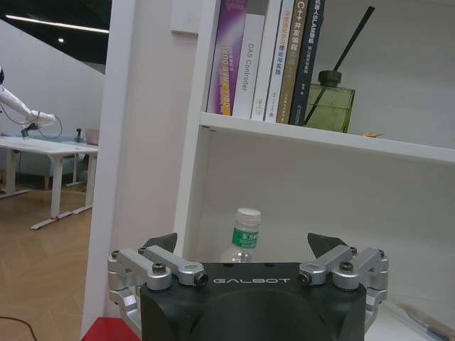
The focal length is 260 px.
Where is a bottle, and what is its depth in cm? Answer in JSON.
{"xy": [245, 232], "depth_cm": 38.3}
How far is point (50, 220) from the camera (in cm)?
240.7
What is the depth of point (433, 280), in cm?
58.1
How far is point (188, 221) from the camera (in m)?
0.39
